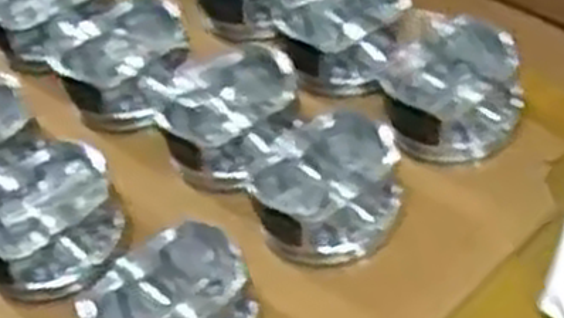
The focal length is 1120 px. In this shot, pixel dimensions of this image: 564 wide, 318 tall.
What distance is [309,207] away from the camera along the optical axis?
1.975ft

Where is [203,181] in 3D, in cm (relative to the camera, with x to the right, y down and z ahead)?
(-4.5, 1.3, 66.2)

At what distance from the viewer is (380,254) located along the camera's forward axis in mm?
618

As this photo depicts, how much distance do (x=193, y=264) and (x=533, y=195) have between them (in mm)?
197

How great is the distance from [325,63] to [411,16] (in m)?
0.061

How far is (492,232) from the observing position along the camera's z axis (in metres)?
0.622

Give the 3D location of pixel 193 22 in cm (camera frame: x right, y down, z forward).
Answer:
(-5.8, -9.1, 76.2)

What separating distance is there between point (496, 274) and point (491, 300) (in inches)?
0.66

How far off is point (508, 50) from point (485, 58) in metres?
0.028

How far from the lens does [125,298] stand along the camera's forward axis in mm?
598

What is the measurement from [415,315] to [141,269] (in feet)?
0.476

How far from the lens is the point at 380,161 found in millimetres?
605

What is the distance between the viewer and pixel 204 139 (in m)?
0.657

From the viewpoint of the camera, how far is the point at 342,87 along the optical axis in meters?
0.691

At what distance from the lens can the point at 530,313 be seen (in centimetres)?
57.4

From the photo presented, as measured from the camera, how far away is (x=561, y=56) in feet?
2.304

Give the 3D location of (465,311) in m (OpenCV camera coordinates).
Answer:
(0.096, 0.080, 0.579)
